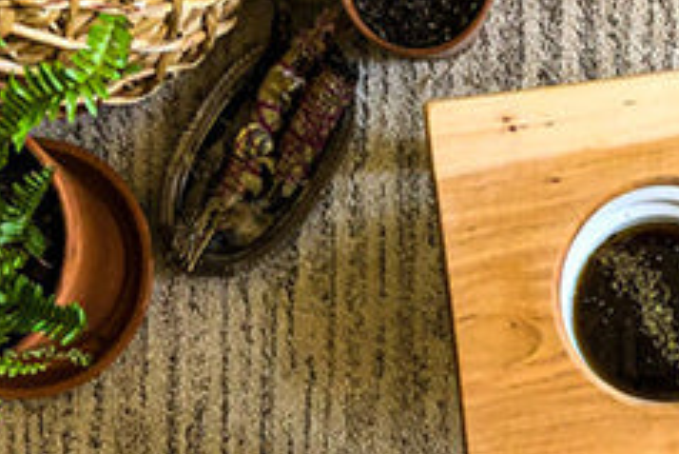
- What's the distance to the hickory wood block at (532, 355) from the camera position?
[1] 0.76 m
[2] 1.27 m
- 2
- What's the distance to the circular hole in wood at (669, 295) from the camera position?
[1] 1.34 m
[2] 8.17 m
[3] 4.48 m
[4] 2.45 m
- 1
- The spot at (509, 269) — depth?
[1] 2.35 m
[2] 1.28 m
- 2
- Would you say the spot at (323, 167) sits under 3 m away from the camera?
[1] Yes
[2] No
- 1
